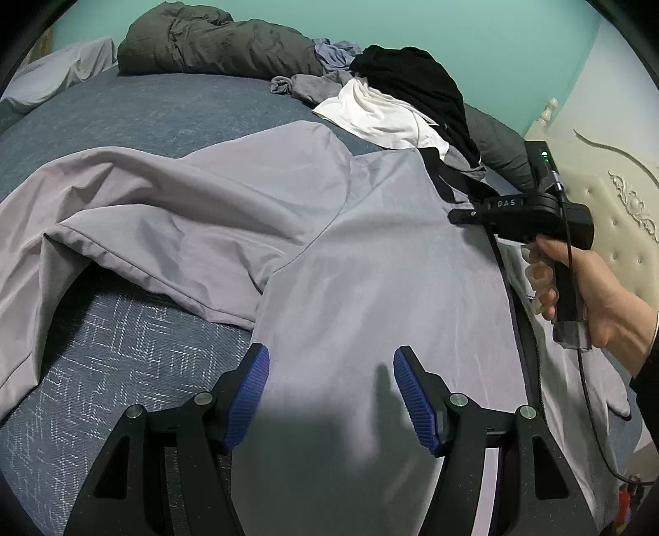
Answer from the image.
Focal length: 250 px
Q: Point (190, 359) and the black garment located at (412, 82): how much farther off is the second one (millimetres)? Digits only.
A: 273
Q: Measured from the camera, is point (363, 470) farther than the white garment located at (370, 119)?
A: no
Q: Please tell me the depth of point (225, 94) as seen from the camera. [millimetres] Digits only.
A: 368
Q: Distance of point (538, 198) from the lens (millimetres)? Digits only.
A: 166
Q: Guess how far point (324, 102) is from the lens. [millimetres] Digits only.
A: 409
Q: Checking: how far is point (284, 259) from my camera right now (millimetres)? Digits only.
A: 154
